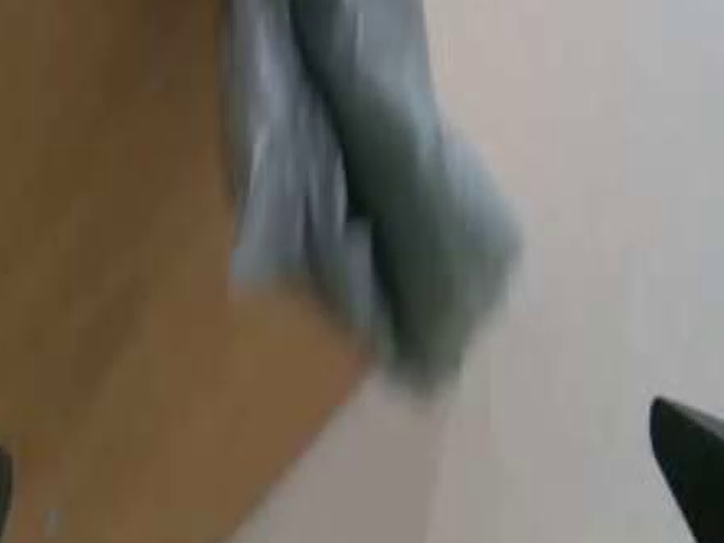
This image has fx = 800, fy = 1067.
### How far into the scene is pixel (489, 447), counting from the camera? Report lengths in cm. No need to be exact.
38 cm

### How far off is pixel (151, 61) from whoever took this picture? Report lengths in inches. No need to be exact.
7 in

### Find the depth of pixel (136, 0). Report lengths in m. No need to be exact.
0.16 m

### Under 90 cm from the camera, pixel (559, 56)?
yep

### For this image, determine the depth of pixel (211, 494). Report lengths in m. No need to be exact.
0.36 m

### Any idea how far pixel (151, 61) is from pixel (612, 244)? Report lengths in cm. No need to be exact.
25 cm

